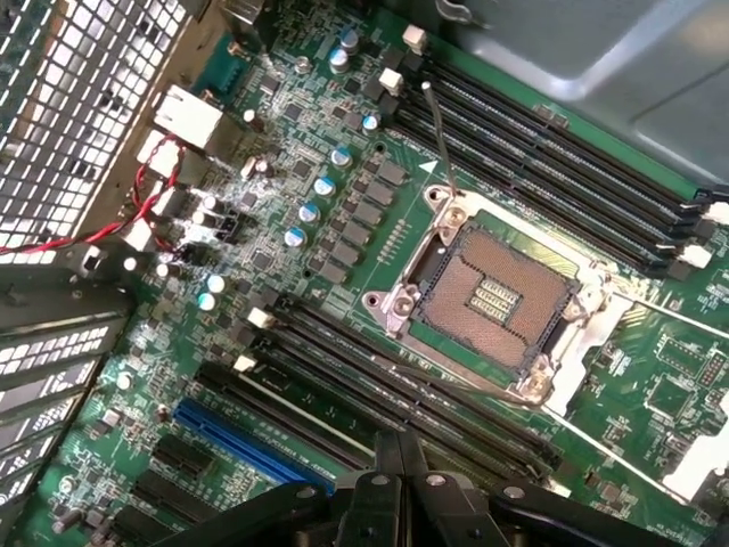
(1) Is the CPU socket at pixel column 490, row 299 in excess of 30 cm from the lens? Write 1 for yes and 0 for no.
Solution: 0
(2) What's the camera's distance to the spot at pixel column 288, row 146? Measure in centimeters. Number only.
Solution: 20.8
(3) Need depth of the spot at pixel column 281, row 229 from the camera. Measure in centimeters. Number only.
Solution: 20.9
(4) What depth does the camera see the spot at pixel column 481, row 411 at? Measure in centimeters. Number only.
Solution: 20.2
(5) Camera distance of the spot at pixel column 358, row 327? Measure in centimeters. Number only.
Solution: 20.9
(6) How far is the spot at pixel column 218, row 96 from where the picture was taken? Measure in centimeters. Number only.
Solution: 20.5
